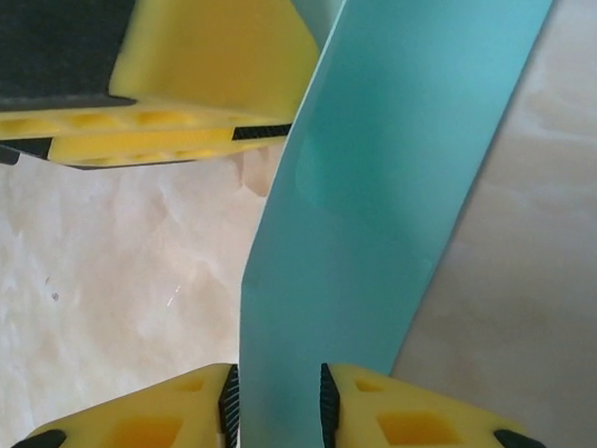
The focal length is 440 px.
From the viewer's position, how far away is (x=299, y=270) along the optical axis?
0.118 meters

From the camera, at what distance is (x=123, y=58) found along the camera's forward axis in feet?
0.188

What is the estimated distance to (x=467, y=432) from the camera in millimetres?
64

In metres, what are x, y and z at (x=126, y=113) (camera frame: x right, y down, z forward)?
(-0.027, -0.017, 0.067)

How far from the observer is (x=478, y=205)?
0.098 metres

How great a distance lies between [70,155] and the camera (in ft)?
0.346

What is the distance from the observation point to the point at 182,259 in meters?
0.145

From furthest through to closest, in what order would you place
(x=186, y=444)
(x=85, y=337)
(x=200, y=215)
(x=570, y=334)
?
(x=85, y=337), (x=200, y=215), (x=570, y=334), (x=186, y=444)

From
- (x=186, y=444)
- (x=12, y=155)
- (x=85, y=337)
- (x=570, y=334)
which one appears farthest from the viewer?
(x=85, y=337)

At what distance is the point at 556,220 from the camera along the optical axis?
9.0 centimetres

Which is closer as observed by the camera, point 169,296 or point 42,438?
point 42,438

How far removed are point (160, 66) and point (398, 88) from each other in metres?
0.067

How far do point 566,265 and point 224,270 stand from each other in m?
0.089

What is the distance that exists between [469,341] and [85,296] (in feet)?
0.476

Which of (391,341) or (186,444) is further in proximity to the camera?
(391,341)

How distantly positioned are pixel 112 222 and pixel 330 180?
3.78 inches

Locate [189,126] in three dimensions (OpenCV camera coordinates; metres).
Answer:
(-0.020, -0.018, 0.078)

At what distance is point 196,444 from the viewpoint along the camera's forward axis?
61mm

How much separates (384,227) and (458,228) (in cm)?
1.7

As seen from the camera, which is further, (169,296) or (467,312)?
(169,296)

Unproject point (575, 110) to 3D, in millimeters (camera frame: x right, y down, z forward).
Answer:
(56, -23, 90)

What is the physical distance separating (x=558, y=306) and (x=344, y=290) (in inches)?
1.82

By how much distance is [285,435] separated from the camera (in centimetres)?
11.2
